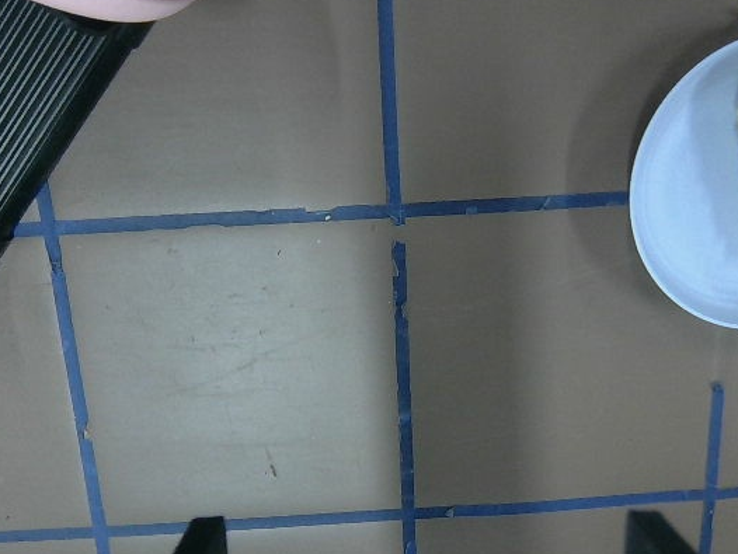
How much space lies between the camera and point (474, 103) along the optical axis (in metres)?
0.442

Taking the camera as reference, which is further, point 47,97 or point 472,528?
point 472,528

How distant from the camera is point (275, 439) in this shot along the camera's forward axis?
0.489 metres

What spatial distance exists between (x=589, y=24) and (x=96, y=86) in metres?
0.320

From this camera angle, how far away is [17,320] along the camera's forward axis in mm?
463

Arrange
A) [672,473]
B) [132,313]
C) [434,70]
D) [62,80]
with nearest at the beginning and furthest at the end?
[62,80], [434,70], [132,313], [672,473]

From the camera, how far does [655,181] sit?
450 mm

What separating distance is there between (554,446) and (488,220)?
0.607ft

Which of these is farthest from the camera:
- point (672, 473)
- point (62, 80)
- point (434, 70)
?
point (672, 473)

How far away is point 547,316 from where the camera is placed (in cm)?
47.6

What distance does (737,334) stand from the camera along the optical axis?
48.4 cm

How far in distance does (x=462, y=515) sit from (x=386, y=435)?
0.303ft

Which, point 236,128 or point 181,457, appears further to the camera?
point 181,457

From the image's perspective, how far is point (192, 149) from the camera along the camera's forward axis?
1.450ft

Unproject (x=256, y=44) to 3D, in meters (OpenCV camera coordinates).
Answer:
(-0.074, -0.152, 0.429)

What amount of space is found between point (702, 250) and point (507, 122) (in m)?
0.168

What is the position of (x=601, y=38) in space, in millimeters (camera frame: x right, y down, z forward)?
(154, -158, 435)

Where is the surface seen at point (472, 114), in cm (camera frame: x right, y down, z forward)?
(7.0, -11.0, 44.3)

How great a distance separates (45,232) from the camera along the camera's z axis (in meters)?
0.450

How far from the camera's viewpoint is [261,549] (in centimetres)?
50.9

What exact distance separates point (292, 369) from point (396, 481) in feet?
0.398

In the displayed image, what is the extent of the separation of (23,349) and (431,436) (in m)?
0.306

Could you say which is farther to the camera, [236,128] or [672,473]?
[672,473]
